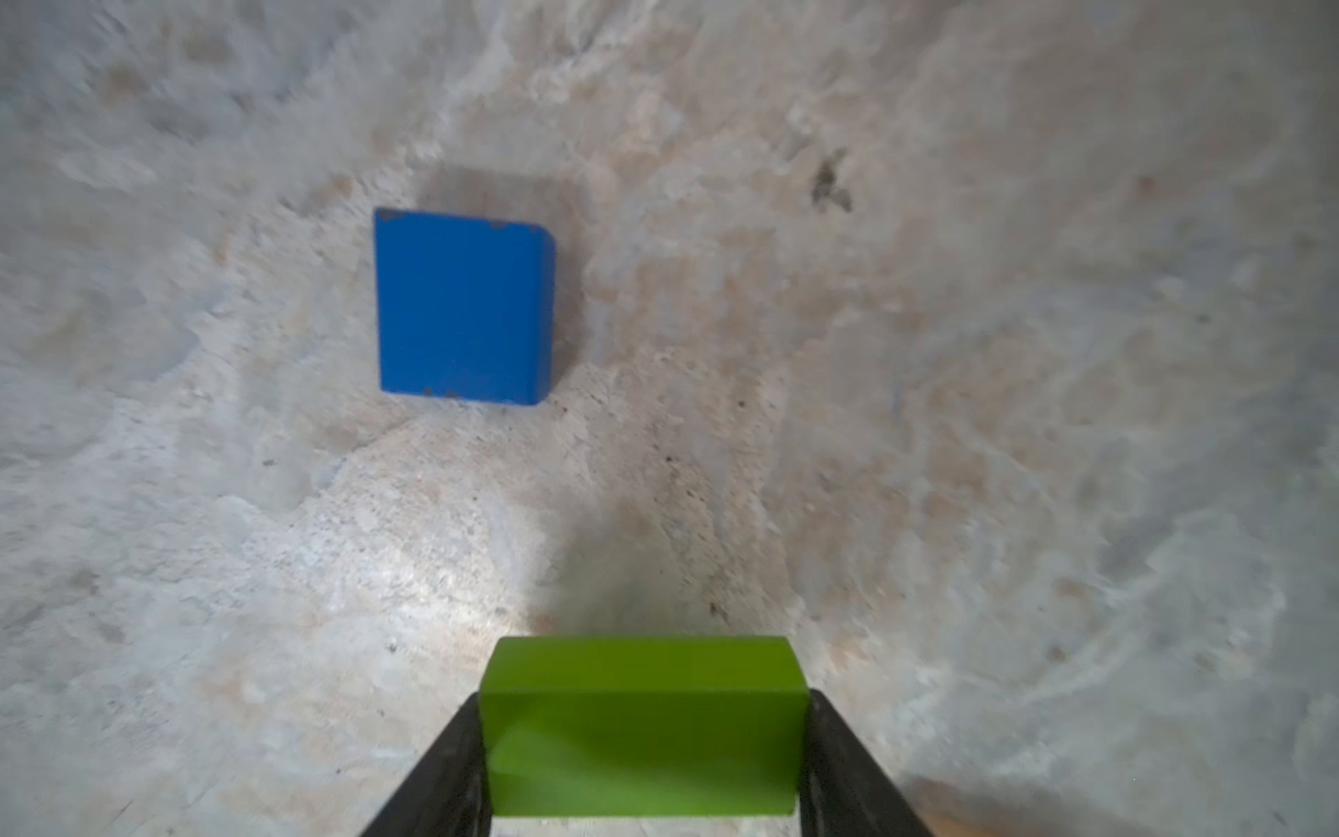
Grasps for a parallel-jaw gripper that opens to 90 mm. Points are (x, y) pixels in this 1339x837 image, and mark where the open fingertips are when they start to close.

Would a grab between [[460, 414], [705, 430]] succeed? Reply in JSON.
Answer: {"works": false, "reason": "finger_hits_object"}

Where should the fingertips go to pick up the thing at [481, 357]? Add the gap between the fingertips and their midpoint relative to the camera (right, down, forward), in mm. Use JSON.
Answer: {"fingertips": [[348, 306], [610, 319]], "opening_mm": 52, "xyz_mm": [-34, -26, 95]}

